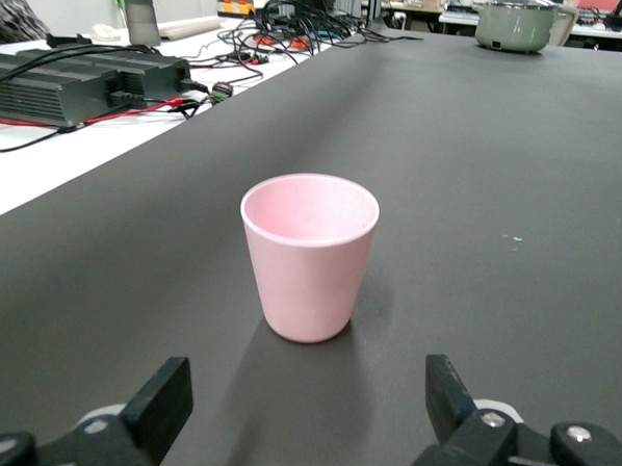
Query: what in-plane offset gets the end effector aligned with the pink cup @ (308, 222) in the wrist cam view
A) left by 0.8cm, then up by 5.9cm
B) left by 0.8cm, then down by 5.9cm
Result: A
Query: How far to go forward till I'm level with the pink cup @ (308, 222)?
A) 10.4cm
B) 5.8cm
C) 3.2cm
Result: A
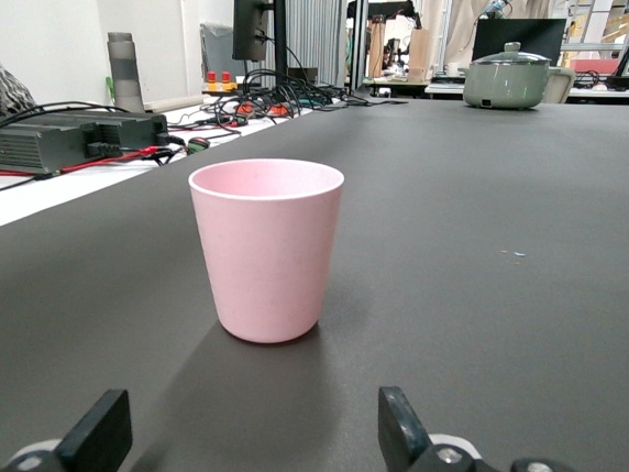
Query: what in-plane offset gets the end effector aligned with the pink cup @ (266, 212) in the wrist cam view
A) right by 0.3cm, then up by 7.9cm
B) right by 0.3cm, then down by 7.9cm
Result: A
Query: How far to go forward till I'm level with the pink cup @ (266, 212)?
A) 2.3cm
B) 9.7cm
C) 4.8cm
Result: A
